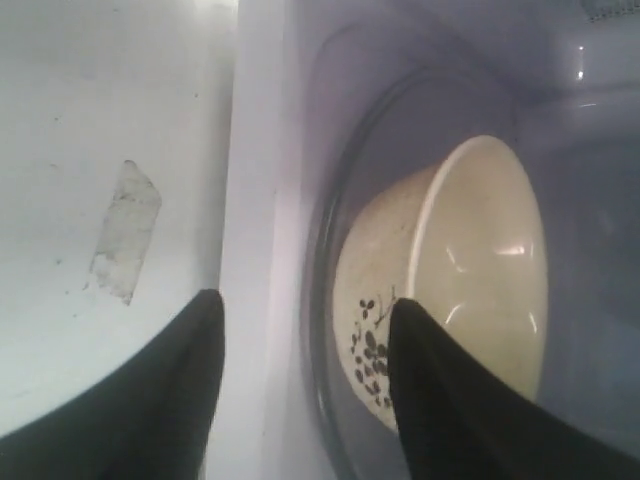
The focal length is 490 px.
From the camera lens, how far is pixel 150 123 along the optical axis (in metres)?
0.210

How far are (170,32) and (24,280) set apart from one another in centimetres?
11.9

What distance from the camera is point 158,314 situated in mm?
210

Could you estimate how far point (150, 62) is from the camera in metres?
0.211

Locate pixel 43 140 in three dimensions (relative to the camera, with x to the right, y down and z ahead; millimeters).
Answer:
(-99, -28, 179)

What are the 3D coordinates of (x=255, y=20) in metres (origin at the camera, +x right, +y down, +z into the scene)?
(-0.026, -0.083, 0.206)

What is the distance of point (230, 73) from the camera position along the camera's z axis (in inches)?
9.54

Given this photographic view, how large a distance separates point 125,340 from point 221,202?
0.243 ft

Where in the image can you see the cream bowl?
[480, 271]

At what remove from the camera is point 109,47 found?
0.199 metres

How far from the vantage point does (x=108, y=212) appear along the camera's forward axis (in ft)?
0.642

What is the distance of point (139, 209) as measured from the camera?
0.673 ft

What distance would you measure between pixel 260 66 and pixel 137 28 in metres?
0.054

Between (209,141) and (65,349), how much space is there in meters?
0.106

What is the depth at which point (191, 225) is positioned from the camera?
223 millimetres
